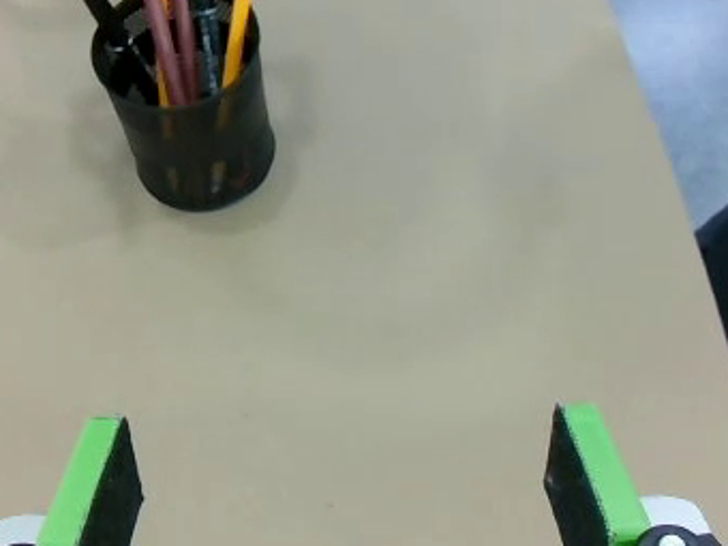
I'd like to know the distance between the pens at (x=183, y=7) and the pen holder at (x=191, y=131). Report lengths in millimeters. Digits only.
63
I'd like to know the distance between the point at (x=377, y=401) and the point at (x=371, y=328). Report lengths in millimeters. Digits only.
39
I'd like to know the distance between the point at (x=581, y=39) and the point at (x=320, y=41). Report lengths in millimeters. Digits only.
174
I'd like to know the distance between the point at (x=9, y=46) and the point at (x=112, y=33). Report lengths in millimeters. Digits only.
172
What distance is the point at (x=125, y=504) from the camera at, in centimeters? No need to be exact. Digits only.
13
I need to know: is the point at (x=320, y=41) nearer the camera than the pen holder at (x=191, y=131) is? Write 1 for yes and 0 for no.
0
